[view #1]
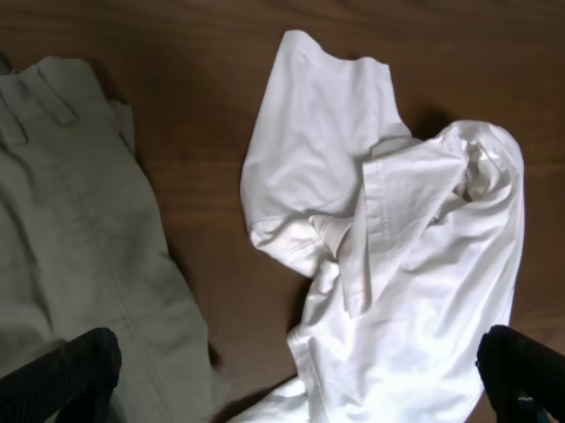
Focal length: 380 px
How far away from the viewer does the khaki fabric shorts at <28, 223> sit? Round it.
24 centimeters
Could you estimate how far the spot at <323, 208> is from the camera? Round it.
38 centimeters
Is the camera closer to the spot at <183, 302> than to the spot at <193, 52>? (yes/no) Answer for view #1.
yes
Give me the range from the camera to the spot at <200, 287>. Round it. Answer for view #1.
34 centimeters
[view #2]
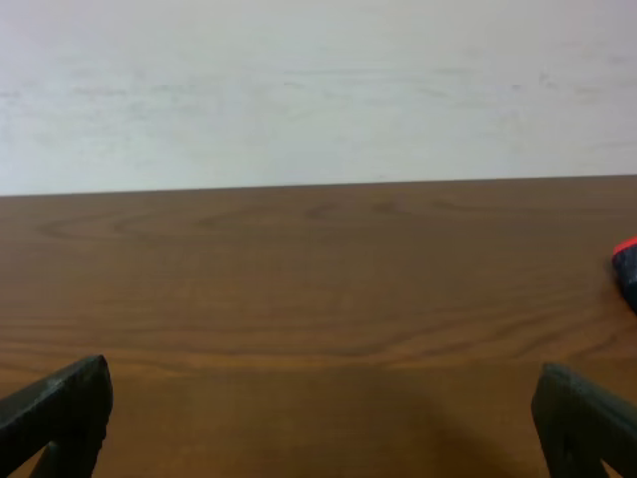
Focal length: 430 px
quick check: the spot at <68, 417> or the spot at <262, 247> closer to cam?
the spot at <68, 417>
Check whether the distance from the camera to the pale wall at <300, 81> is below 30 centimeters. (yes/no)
no
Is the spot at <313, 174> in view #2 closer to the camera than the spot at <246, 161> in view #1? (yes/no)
no
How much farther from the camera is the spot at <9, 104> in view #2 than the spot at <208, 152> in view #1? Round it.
19 centimeters
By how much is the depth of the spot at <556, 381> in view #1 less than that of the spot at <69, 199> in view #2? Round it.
53 centimeters
